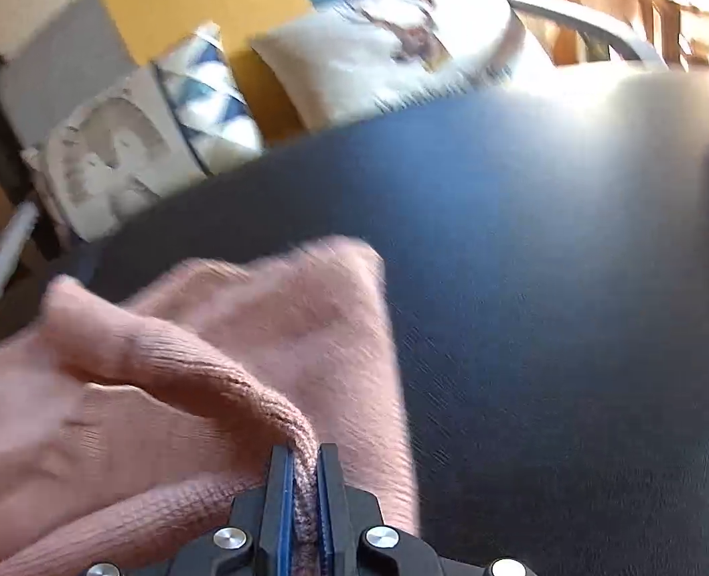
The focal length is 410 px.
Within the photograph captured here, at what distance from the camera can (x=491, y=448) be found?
0.483 ft

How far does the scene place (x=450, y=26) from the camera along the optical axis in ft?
2.01

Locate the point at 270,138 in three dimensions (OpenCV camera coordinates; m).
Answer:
(-0.158, -0.304, 0.777)

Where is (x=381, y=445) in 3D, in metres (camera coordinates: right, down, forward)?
(0.010, 0.051, 0.127)

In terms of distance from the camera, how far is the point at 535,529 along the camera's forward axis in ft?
0.40

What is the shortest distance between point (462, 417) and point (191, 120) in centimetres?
70.8

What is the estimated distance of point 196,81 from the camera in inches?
25.59

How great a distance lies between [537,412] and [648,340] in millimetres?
69

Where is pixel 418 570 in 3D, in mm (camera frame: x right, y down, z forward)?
(13, 50, 61)

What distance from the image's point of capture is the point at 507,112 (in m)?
0.31

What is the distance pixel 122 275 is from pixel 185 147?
46.4 cm

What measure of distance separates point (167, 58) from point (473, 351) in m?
0.77

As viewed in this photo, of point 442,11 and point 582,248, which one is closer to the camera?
point 582,248

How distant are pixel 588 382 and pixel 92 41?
0.99 meters

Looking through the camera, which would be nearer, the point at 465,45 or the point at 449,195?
the point at 449,195

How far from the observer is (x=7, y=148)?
74.2 cm

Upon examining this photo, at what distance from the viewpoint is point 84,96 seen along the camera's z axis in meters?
0.69

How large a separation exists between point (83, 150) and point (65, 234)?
0.19 meters

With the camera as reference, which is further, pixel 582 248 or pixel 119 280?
pixel 119 280

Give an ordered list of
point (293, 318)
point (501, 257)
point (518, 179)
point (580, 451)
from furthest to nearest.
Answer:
point (518, 179)
point (501, 257)
point (293, 318)
point (580, 451)

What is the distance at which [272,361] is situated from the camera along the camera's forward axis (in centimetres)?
15.9

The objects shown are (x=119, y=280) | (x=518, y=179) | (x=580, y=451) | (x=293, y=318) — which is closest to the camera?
(x=580, y=451)

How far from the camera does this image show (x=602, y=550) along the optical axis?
106 mm
